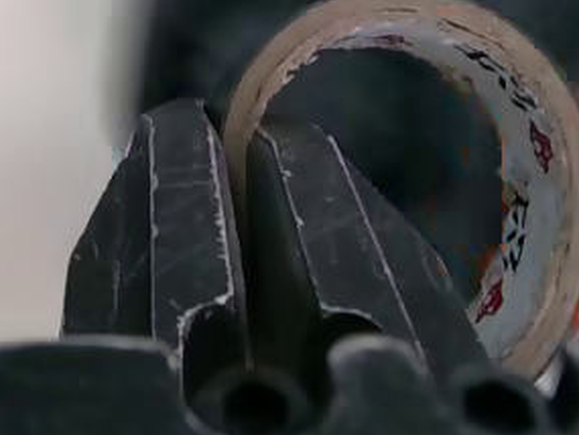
Query: Distance from camera: which is greater, point x=137, y=277 or the small tape roll at pixel x=543, y=198?
A: the small tape roll at pixel x=543, y=198
B: point x=137, y=277
Result: A
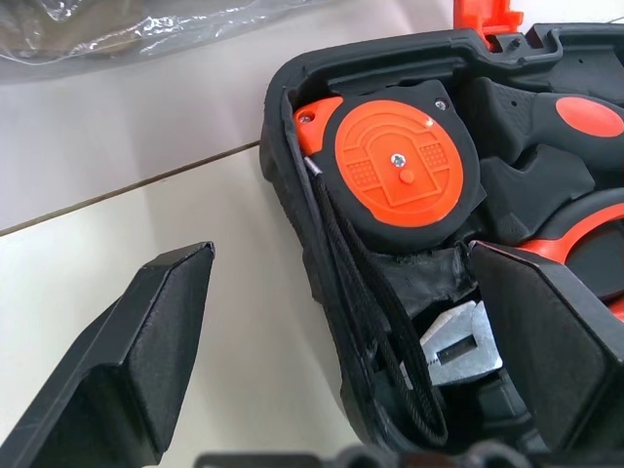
Query: Distance from camera: which is greater, the orange-faced tape measure at pixel x=405, y=170 or point x=202, y=72?
A: the orange-faced tape measure at pixel x=405, y=170
B: point x=202, y=72
Result: B
